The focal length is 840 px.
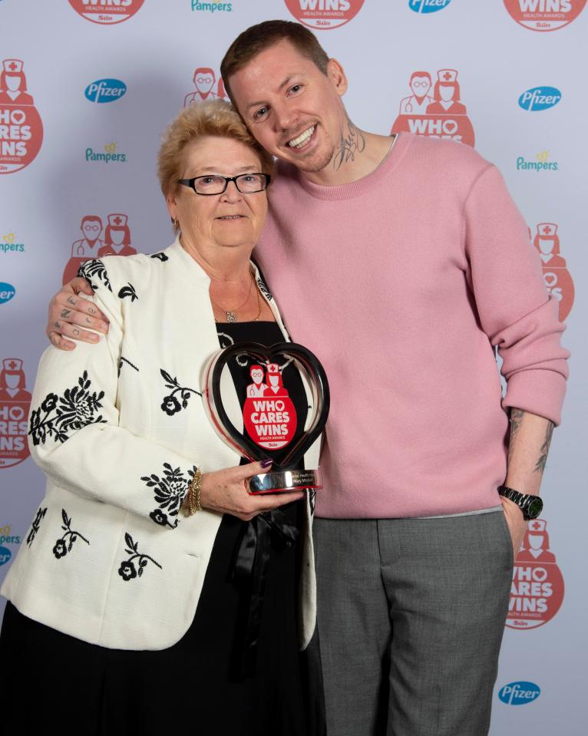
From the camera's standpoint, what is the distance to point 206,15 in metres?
2.35

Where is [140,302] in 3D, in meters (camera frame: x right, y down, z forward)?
(-0.28, -0.12, 1.54)

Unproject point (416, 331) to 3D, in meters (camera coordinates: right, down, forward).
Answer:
(0.24, -0.07, 1.64)

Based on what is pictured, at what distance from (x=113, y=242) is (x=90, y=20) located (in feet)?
2.04

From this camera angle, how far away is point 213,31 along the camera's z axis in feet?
7.72

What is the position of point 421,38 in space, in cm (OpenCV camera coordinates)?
(35, -92, 235)

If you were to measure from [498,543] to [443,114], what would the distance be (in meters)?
1.28

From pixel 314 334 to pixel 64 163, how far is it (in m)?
1.12

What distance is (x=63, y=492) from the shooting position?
1554 millimetres

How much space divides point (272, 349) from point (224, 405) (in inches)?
5.4

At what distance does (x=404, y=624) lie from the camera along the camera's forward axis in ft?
5.43

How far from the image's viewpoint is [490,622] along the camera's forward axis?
65.2 inches

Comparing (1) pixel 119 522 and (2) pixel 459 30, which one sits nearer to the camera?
(1) pixel 119 522

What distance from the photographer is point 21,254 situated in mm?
2432

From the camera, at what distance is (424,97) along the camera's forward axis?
2.37 meters

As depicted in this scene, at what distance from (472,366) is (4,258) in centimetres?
143

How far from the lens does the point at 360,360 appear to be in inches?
65.1

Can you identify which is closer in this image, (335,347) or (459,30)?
(335,347)

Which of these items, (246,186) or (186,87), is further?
(186,87)

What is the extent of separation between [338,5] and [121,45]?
62 centimetres

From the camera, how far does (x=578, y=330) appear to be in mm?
2418
